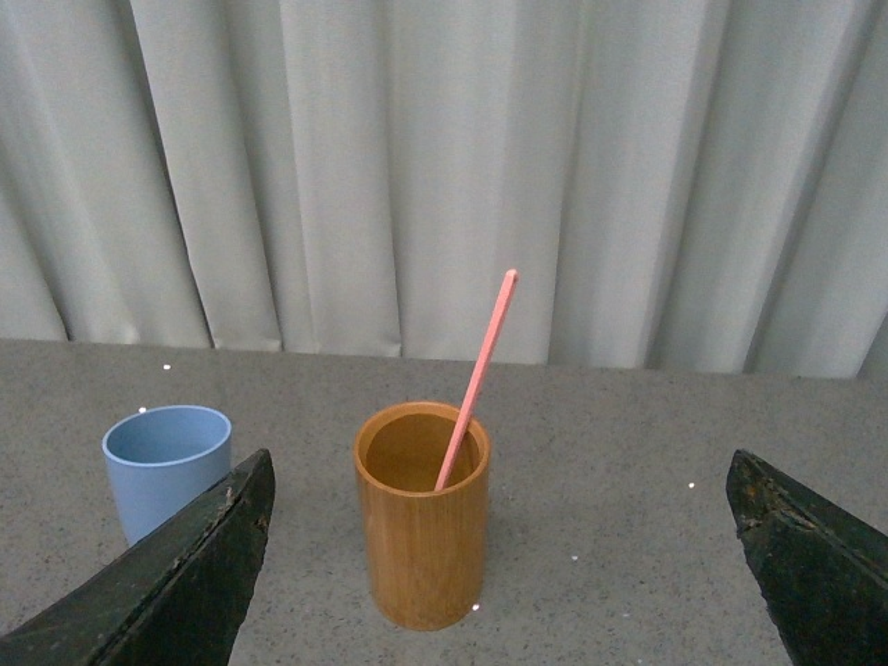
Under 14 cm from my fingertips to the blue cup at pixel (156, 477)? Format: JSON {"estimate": false}
